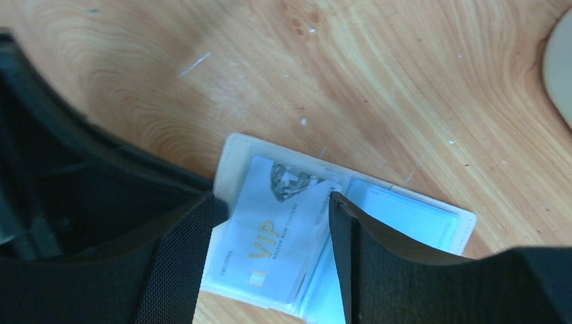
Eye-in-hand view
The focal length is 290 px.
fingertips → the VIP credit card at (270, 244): 4.1 centimeters.
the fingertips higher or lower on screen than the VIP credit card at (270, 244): Higher.
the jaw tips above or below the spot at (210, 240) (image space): Above.
